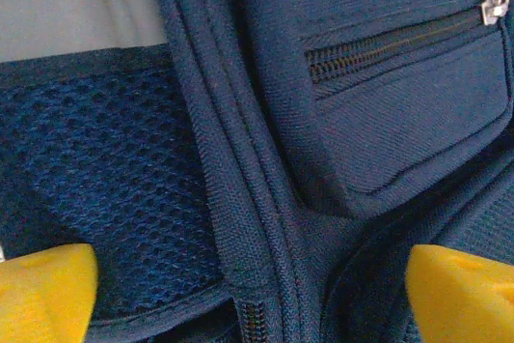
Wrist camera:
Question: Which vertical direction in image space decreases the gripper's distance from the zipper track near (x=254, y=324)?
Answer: down

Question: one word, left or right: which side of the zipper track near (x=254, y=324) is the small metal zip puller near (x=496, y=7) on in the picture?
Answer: right

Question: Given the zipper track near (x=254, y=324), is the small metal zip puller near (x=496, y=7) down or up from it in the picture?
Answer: up

